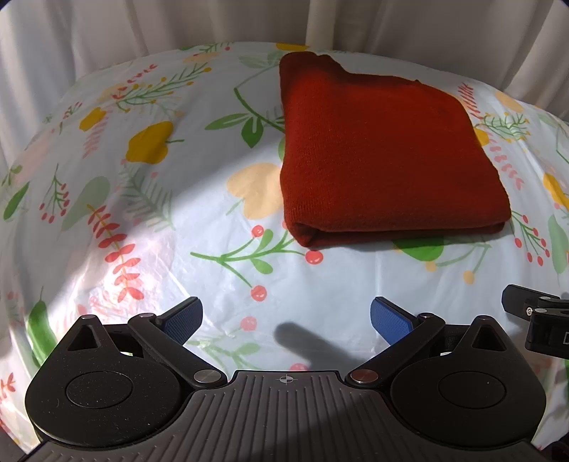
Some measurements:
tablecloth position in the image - column 221, row 280
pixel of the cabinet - not in the image
